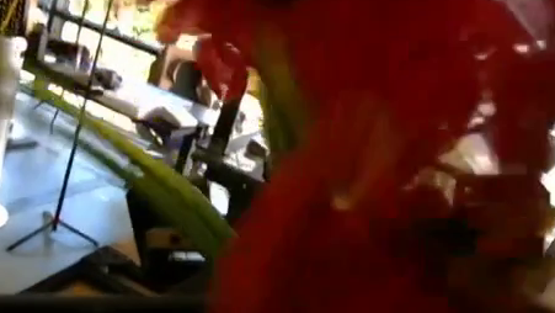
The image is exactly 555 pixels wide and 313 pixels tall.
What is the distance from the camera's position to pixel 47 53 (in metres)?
2.19

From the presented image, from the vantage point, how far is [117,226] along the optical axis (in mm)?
2371

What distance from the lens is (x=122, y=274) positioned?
2.184 feet

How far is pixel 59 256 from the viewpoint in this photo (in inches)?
76.71

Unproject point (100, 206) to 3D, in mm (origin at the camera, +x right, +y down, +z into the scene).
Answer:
(-1091, 306, 2503)

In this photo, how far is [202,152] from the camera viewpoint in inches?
39.75

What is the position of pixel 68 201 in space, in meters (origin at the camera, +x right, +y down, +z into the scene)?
(-1.248, 0.267, 2.428)

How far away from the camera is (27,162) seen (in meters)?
2.70

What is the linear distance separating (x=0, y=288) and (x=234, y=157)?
50.79 inches

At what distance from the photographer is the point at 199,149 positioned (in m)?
1.02

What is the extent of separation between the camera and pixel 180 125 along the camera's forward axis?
6.494ft

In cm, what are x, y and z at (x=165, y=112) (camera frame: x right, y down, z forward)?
(-54.7, -21.5, 197.4)

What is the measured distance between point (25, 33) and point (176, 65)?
122.6cm

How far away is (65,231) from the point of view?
7.049ft
